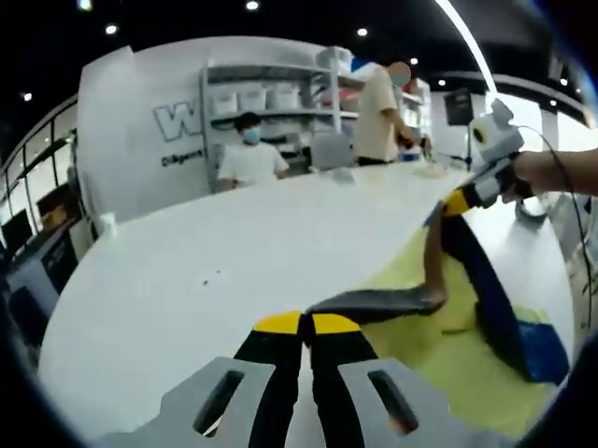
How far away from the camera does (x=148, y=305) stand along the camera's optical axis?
9.14 inches

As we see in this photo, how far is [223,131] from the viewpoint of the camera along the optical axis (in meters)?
2.144

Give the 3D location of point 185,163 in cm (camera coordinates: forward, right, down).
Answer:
(204.5, -144.3, -74.2)

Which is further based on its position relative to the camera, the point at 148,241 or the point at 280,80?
the point at 280,80

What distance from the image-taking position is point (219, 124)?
208.0cm

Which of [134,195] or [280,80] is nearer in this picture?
[134,195]

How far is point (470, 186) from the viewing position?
0.185 meters

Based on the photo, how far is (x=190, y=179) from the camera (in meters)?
2.131

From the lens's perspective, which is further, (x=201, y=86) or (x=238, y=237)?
(x=201, y=86)

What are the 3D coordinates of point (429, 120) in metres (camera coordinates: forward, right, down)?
(3.645, 3.063, -2.524)

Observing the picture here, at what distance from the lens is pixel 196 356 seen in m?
0.170

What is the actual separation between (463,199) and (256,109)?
2068 millimetres

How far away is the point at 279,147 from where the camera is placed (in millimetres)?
2381

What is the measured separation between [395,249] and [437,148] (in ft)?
16.497

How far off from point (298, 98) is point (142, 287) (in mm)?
3057

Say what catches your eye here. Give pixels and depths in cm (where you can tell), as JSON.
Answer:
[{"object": "standing person", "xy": [377, 117], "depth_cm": 117.9}, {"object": "white table", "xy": [234, 253], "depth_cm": 37.9}, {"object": "seated person", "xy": [250, 157], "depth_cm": 146.8}, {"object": "dark navy garment", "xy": [486, 288]}, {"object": "yellow template", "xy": [438, 359], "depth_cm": 14.0}]

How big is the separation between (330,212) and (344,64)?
2.629 meters

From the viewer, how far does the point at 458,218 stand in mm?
215
